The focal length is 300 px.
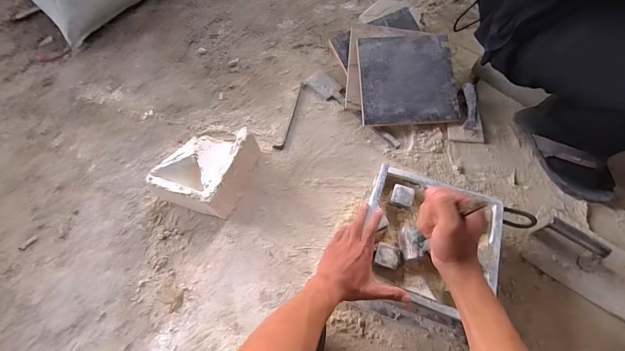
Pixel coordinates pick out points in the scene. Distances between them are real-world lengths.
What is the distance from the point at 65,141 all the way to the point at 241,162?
1.761 feet

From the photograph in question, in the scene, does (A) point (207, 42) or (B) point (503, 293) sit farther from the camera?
(A) point (207, 42)

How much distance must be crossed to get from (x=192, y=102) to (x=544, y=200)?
929mm

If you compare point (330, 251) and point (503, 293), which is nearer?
point (330, 251)

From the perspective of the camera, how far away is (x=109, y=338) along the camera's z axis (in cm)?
57.3

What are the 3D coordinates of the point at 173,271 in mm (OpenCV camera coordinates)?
(-297, 207, 633)

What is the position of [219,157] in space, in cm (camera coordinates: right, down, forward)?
(-20.9, -4.2, 66.7)

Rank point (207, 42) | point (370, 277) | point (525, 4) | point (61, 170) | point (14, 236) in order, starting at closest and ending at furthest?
point (370, 277)
point (525, 4)
point (14, 236)
point (61, 170)
point (207, 42)

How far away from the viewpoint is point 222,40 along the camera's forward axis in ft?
3.19

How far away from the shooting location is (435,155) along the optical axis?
0.73 meters

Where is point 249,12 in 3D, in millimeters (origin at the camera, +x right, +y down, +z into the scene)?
(-218, -570, 1028)

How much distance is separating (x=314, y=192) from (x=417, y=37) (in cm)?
50.2

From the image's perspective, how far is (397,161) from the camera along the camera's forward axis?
73.2 cm

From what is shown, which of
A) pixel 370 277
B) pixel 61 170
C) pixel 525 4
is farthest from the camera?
pixel 61 170

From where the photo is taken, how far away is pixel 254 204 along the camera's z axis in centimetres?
69.4

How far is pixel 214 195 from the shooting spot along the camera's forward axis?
61.0 cm

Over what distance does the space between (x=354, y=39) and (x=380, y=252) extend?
59.5 cm

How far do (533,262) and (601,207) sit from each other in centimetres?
22.1

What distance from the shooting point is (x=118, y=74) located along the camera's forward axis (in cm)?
92.5

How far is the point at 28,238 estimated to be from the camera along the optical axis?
0.68 metres

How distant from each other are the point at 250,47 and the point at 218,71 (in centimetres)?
13.3

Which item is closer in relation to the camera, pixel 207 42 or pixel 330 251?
pixel 330 251

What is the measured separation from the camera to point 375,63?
779mm
